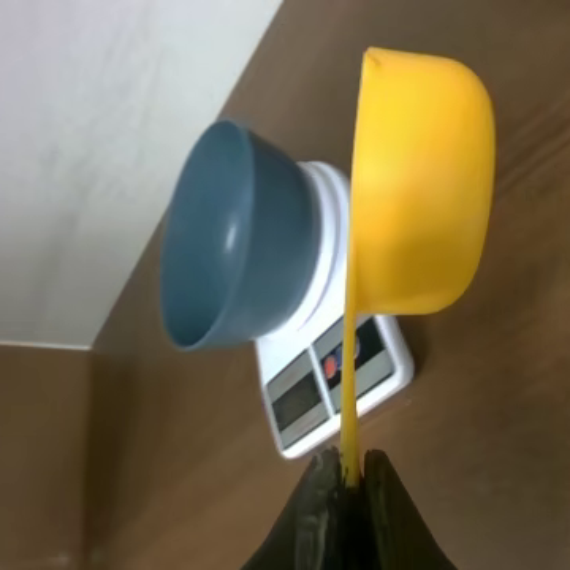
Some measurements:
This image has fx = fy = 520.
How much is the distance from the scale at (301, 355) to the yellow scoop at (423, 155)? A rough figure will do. Somewhere around 0.30 meters.
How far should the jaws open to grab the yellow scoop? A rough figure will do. That'd be about 0.03 meters.
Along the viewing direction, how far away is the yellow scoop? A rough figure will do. Roughly 0.10 meters from the viewpoint.
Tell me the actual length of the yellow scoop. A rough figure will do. 0.06 meters end to end.
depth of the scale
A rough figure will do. Its depth is about 0.39 meters.
